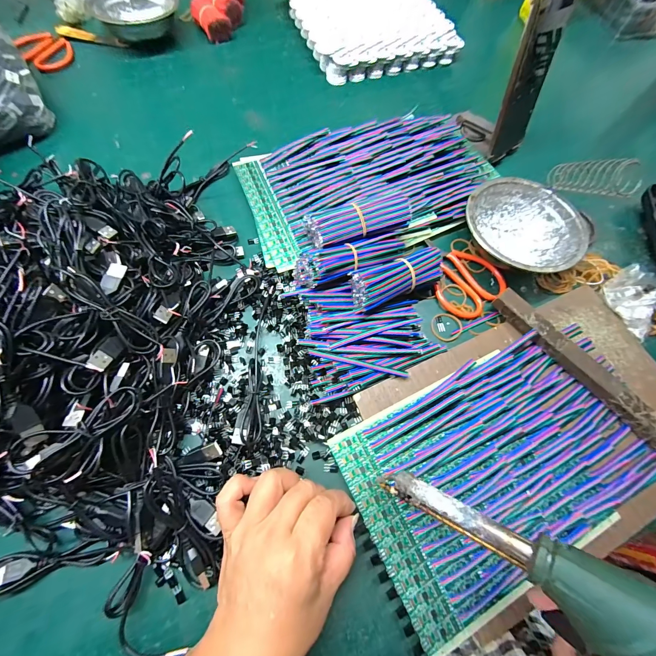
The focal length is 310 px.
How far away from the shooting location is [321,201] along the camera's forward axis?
366 mm

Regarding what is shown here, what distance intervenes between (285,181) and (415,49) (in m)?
0.342

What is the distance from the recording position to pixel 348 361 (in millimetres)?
293

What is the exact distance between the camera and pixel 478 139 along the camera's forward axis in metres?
0.447

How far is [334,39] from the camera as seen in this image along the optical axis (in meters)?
0.472

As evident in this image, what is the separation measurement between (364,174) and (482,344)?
23.9 cm

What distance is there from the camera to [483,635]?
22.6 centimetres

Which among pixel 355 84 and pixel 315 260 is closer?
pixel 315 260

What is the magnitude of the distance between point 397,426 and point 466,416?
0.065 m

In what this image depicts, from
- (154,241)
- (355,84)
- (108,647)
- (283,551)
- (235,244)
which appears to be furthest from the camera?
(355,84)

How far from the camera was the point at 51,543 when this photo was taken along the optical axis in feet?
0.762

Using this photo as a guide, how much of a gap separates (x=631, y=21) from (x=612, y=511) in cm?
83.0

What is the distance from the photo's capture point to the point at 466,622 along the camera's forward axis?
227 millimetres

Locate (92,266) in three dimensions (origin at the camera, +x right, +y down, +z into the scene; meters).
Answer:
(-0.224, -0.058, 0.296)

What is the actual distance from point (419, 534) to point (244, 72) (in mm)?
625

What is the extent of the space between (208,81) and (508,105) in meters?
0.415

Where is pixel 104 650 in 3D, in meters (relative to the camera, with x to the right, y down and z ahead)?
(-0.154, 0.221, 0.213)

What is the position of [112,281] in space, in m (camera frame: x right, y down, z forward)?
(-0.180, -0.039, 0.261)

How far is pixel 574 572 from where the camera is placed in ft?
0.528

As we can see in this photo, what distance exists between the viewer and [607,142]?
0.691 m

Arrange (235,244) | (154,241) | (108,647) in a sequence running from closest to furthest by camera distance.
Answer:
1. (108,647)
2. (154,241)
3. (235,244)

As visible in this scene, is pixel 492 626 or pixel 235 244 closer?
pixel 492 626

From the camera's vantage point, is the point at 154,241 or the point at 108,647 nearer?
the point at 108,647
